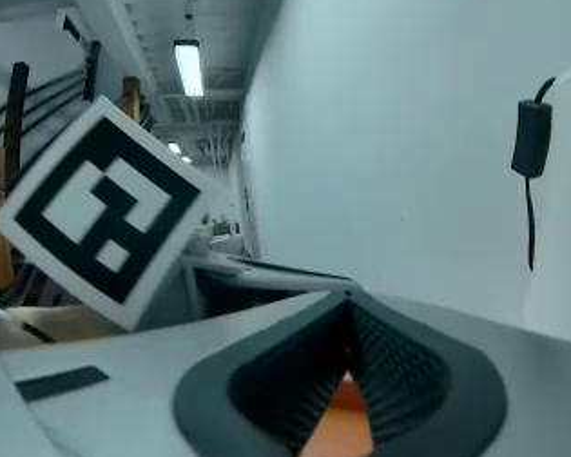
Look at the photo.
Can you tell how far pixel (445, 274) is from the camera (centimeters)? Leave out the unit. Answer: 46.9
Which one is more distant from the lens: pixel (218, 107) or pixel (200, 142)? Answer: pixel (200, 142)
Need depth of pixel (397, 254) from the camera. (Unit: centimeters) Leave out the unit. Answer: 61.2
